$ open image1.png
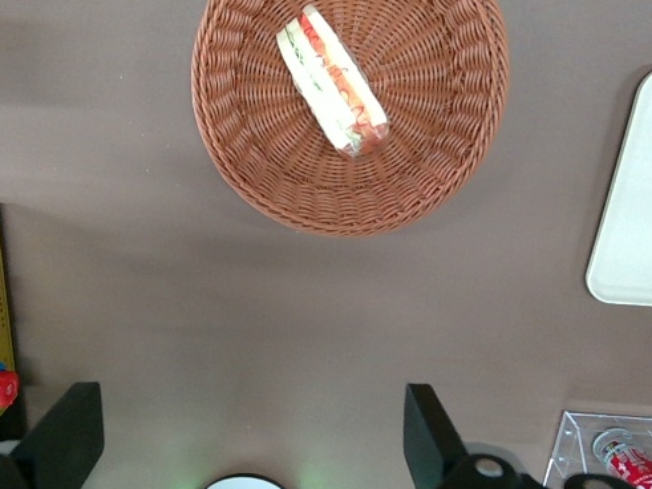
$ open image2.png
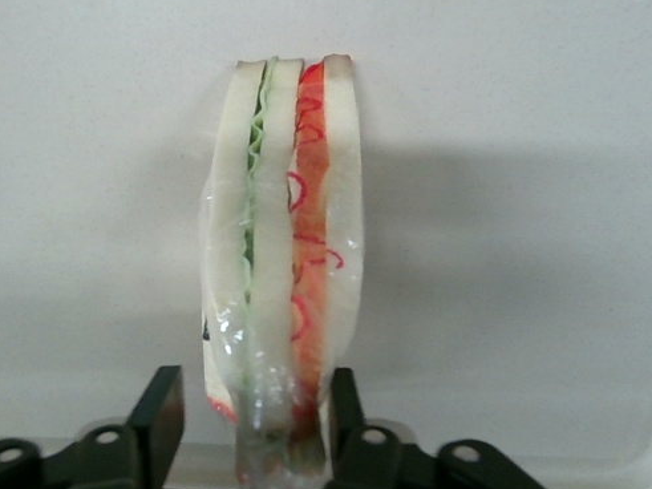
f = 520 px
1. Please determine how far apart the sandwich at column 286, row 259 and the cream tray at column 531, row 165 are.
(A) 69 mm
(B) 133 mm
B
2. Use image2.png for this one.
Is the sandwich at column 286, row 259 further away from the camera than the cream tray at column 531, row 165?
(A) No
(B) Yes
A
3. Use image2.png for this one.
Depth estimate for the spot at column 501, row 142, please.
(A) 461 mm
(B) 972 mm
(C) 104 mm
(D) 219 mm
D
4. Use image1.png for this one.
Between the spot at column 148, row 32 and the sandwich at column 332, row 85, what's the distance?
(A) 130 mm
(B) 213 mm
B
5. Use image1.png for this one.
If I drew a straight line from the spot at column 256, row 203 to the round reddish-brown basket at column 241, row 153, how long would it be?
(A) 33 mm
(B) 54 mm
B
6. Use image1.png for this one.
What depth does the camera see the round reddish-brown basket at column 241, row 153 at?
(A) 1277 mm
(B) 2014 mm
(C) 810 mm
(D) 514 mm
D
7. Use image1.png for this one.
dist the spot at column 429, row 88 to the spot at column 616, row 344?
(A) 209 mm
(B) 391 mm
B
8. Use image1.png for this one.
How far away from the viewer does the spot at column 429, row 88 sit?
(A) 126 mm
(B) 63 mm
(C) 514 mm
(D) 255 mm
C
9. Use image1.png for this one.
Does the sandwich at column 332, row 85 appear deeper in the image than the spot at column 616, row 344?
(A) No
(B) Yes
A
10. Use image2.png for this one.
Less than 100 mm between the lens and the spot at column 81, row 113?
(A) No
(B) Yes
A
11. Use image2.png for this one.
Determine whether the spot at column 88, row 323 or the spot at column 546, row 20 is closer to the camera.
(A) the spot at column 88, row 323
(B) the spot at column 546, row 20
B
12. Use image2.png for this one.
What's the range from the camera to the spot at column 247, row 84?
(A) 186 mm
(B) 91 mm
A
